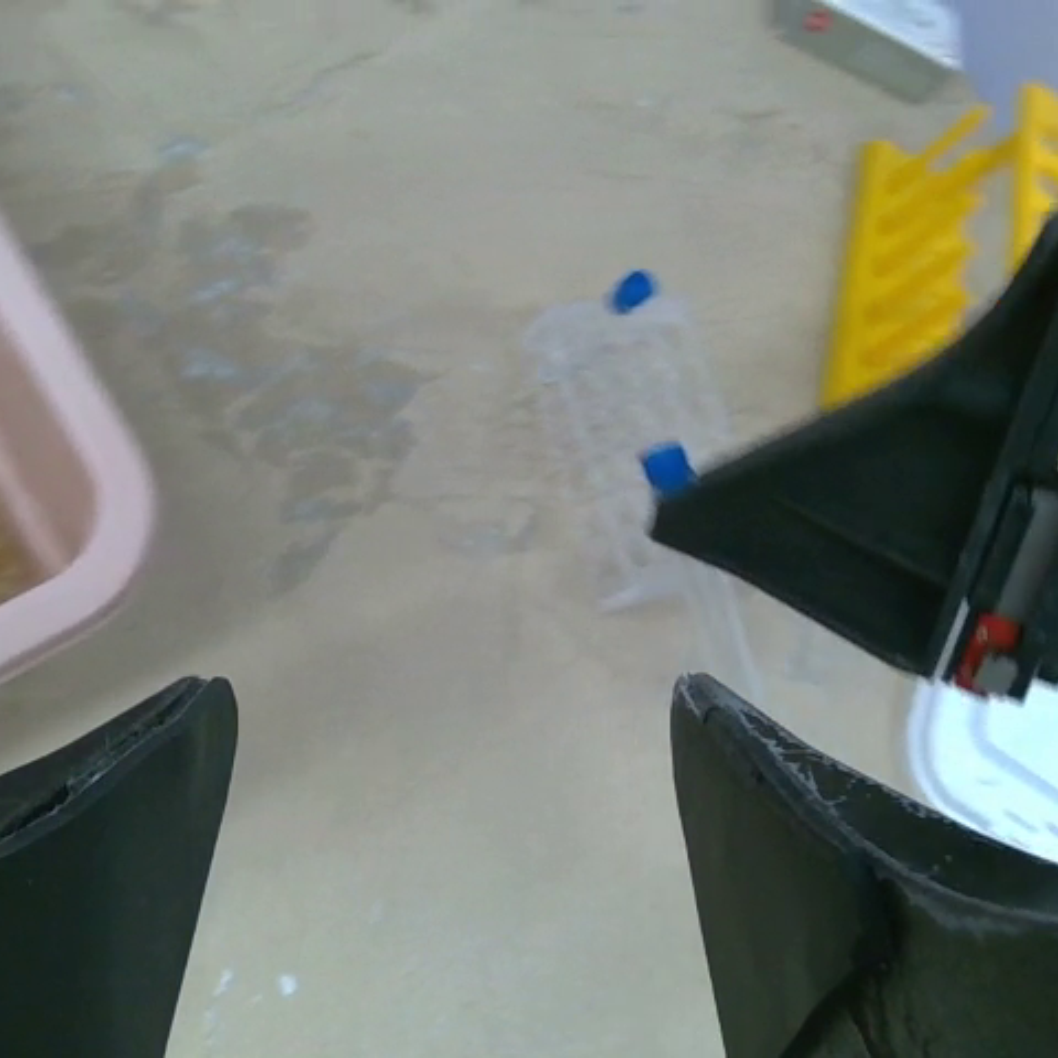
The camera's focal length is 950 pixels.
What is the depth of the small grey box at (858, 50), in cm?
60.9
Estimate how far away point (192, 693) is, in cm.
13.1
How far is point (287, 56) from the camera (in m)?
0.440
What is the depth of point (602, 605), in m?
0.418
